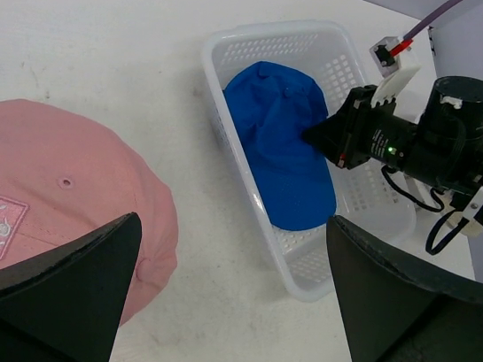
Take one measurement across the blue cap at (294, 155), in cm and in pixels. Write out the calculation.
True span ≈ 25.7 cm
Edges: (261, 62), (320, 225)
Apparent span = √((320 - 261)² + (225 - 62)²) = 173 px
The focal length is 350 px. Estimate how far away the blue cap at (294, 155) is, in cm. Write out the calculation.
Depth = focal length × true span / apparent span = 350 × 25.7 / 173 = 52.0 cm
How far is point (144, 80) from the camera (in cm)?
47.1
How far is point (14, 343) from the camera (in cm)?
6.9
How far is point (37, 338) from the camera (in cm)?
7.6
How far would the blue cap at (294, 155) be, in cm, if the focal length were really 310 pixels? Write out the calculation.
Depth = focal length × true span / apparent span = 310 × 25.7 / 173 = 46.1 cm
